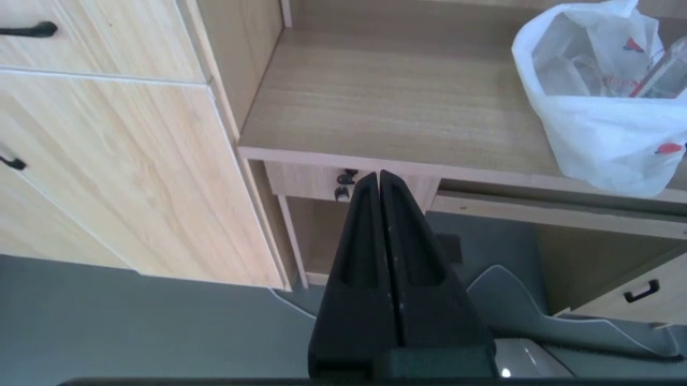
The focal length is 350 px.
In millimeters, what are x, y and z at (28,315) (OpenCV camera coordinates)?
(-899, 335, 997)

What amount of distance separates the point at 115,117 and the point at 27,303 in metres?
0.942

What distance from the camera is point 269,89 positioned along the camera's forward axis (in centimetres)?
54.6

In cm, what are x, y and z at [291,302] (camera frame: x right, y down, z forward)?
(-15.0, 30.6, 103.1)

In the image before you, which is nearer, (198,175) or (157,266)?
(198,175)

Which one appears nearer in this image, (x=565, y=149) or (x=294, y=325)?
(x=565, y=149)

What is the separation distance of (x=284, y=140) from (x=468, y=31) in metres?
0.422

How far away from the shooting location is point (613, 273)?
2.555ft

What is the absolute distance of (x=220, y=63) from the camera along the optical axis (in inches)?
15.89

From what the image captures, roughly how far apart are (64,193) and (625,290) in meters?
1.146

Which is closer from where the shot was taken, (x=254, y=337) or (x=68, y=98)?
(x=68, y=98)

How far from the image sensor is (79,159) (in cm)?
53.1

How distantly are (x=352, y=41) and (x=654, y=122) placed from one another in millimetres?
450

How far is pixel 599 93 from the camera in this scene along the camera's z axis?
54.2cm

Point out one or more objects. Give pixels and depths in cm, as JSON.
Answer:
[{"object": "small black lock", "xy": [344, 180], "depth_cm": 51.6}]

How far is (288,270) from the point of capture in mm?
916

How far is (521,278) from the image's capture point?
107.1 cm

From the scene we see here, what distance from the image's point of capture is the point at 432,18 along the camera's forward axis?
67.3 cm
